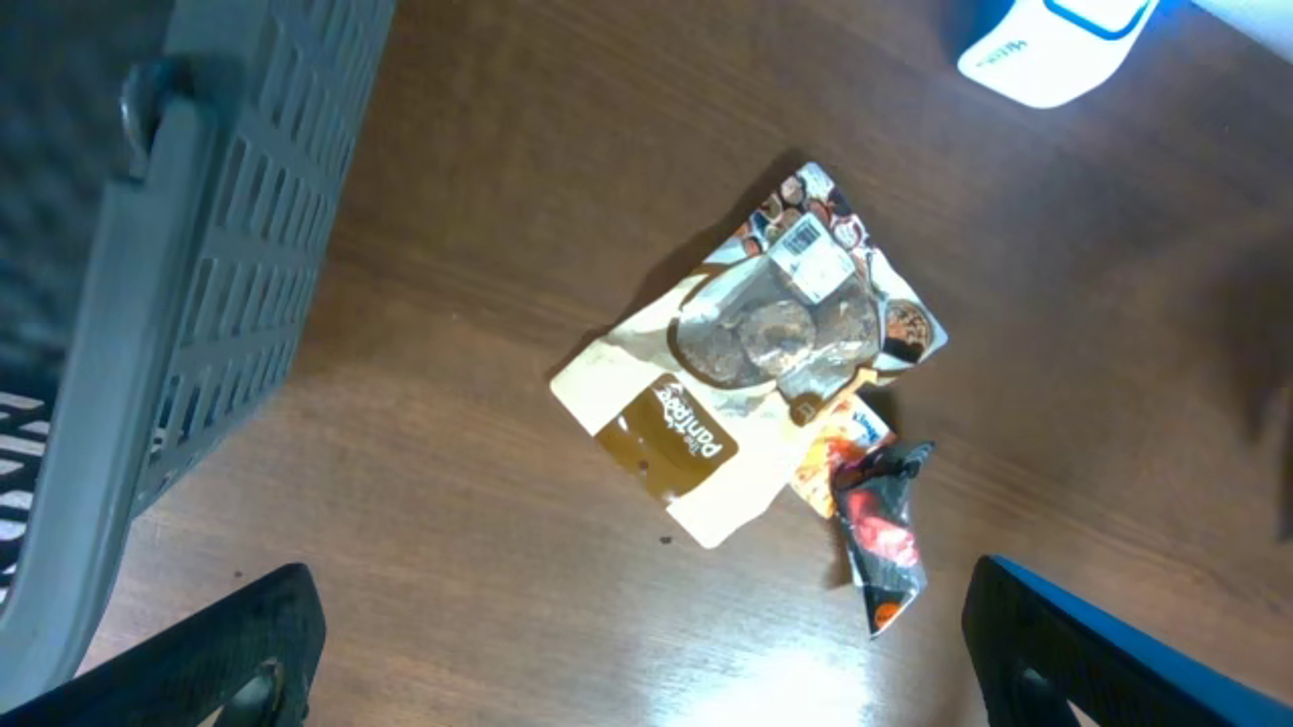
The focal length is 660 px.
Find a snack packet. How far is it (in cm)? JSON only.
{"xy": [792, 322], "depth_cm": 42.8}
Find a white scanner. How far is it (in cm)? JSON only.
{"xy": [1053, 51], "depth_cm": 42.1}
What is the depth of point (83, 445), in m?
0.14
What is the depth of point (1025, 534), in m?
0.52
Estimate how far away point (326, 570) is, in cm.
40.9
